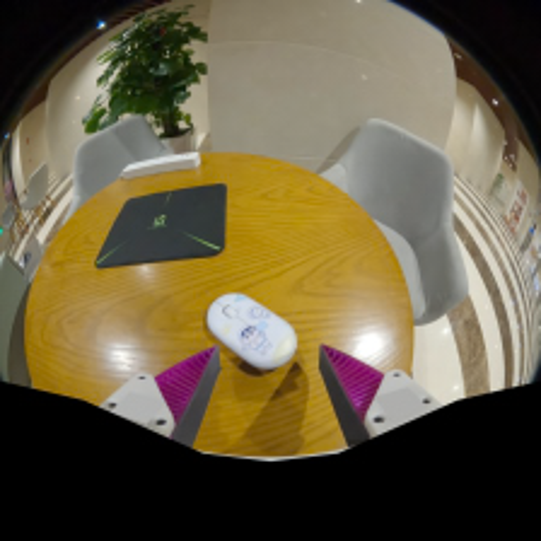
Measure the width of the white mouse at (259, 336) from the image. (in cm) 5.4 cm wide.
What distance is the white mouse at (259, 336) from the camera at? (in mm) It's 206 mm away.
